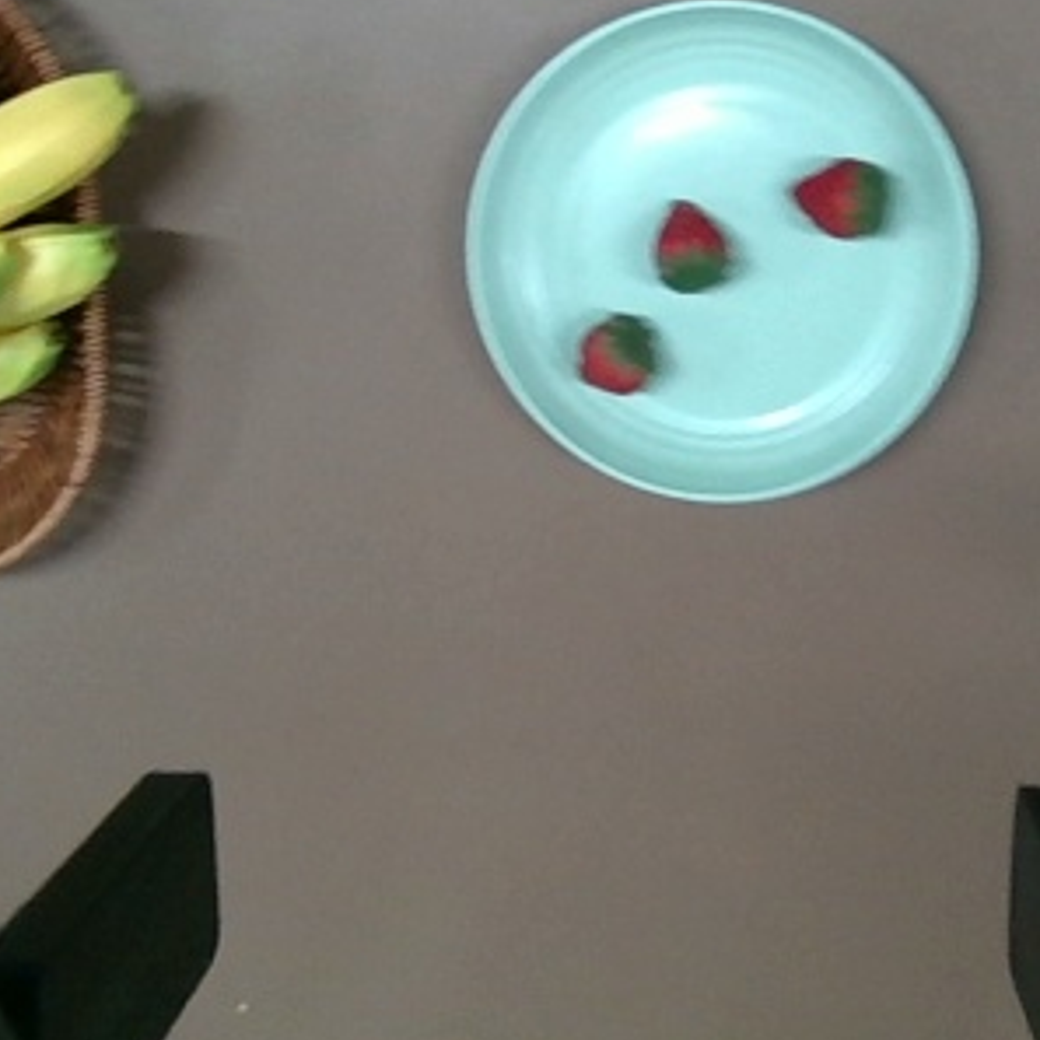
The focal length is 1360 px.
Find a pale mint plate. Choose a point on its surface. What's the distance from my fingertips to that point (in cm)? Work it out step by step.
Where the fingertips would meet: pixel (615, 864), depth ≈ 16.4 cm
Pale mint plate: pixel (796, 369), depth ≈ 55.7 cm
Forward = object depth - fingertip depth = 55.7 - 16.4 = 39.3 cm
Right of the fingertips ≈ 5.0 cm
Down from the fingertips ≈ -5.5 cm
Straight-line distance = sqrt(forward^2 + right^2 + down^2) = sqrt(39.3^2 + 5.0^2 + (-5.5)^2) = 40.0 cm
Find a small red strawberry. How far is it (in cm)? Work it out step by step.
Location: (849, 197)
Edges: (796, 197), (887, 197)
Span in pixels = 887 - 796 = 91 px
True span ≈ 3.6 cm
Depth = focal length * true span / span in pixels = 1360 * 3.6 / 91 = 53.8 cm
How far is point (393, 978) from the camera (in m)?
0.646
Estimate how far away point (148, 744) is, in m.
0.634
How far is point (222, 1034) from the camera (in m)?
0.663
